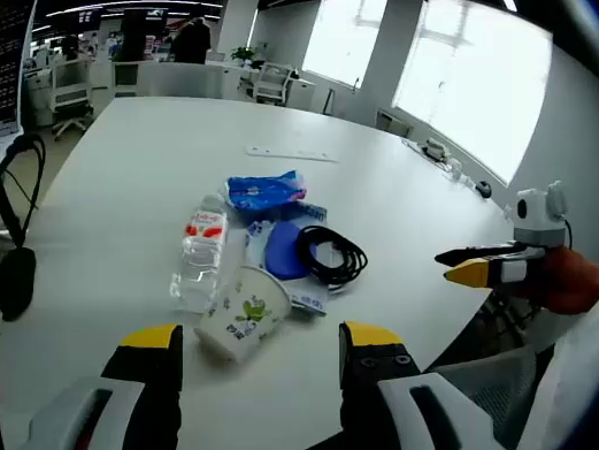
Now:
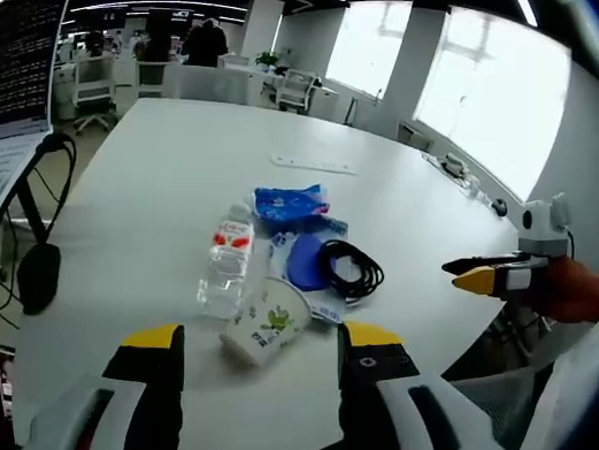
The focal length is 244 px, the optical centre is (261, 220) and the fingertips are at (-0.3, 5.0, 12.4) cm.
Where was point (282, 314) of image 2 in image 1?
[258, 304]
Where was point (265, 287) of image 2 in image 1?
[239, 277]
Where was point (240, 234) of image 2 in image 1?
[212, 224]
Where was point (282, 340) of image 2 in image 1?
[260, 331]
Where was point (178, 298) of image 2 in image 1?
[152, 294]
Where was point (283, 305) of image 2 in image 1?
[259, 295]
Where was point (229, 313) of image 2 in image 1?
[203, 306]
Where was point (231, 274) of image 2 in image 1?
[204, 265]
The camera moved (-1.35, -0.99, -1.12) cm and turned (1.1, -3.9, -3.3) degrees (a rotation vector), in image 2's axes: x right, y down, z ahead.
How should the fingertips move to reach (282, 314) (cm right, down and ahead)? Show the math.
Match in image 1: (258, 304)
Lens distortion: too large to triangulate
Estimated depth ≈ 22.2 cm
Right of the camera ≈ 2.0 cm
Down from the camera ≈ 9.1 cm
From the fingertips = (right, down, depth) - fingertips = (2.0, 9.1, 22.2) - (-0.3, 5.0, 12.4) = (2.3, 4.1, 9.8) cm
If I closed now, would that point be between the fingertips? no
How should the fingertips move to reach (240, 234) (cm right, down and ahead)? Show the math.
Match in image 1: (212, 224)
Lens distortion: too large to triangulate
Estimated depth ≈ 29.7 cm
Right of the camera = (x - centre x) · depth / focal length = (240 - 261) · 29.7 / 244 = -2.6 cm
Down from the camera = (y - centre y) · depth / focal length = (234 - 220) · 29.7 / 244 = 1.7 cm
From the fingertips = (right, down, depth) - fingertips = (-2.6, 1.7, 29.7) - (-0.3, 5.0, 12.4) = (-2.3, -3.3, 17.3) cm
If I closed now, would that point be between the fingertips? no
